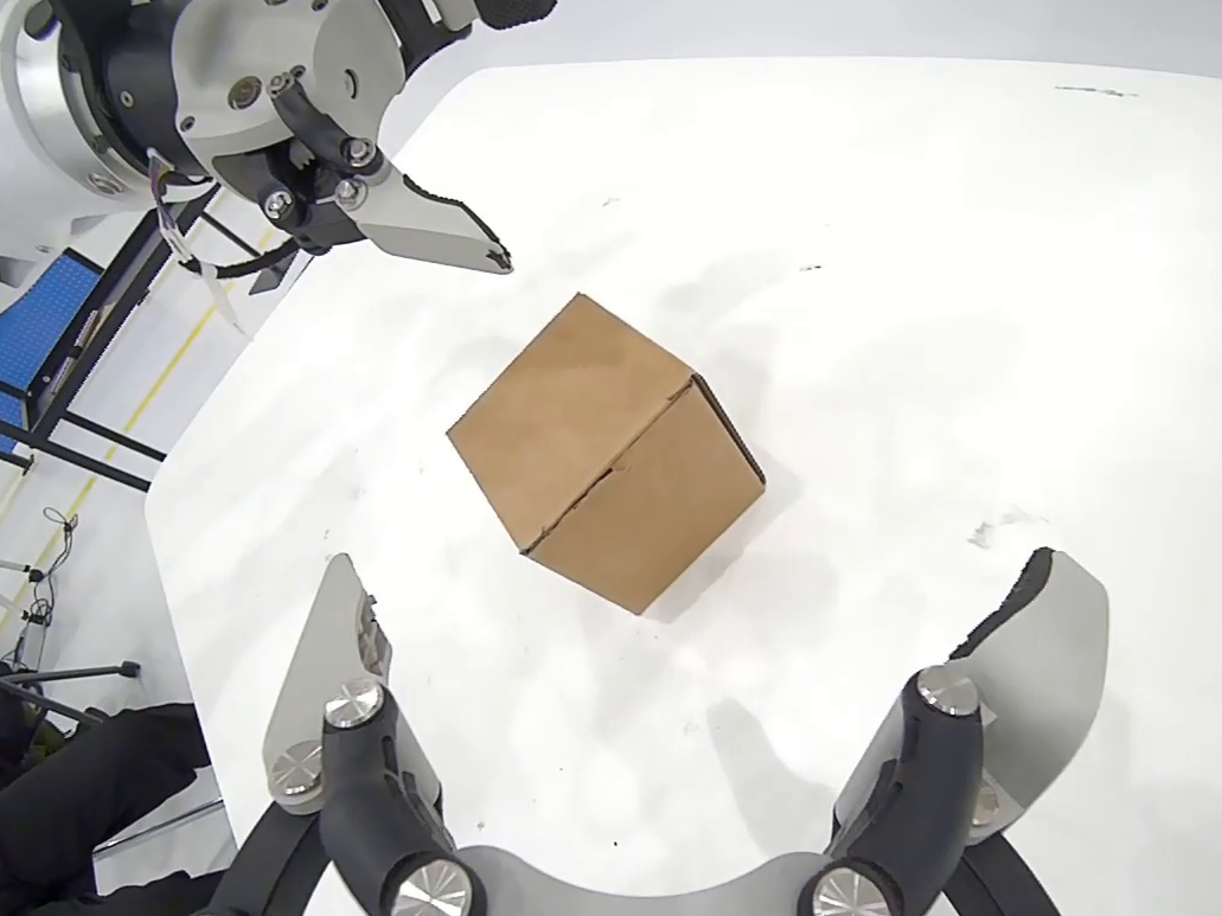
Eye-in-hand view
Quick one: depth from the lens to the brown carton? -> 18.4 centimetres.
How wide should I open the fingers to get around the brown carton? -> 10.7 centimetres.
